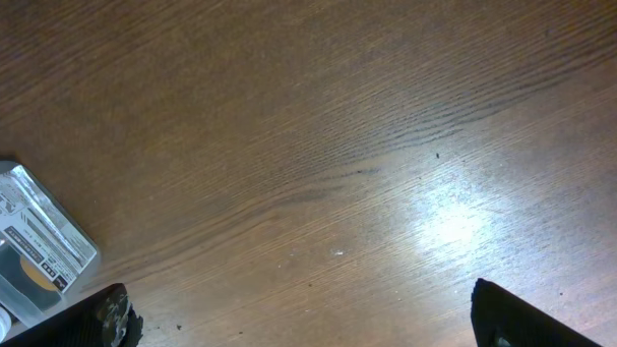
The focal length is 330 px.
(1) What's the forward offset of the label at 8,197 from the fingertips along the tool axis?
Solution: The label at 8,197: 13.0 centimetres.
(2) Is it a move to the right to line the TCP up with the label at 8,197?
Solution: no
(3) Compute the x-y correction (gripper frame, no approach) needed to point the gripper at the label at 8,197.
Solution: You'd move 19.7 centimetres to the left and 3.4 centimetres down.
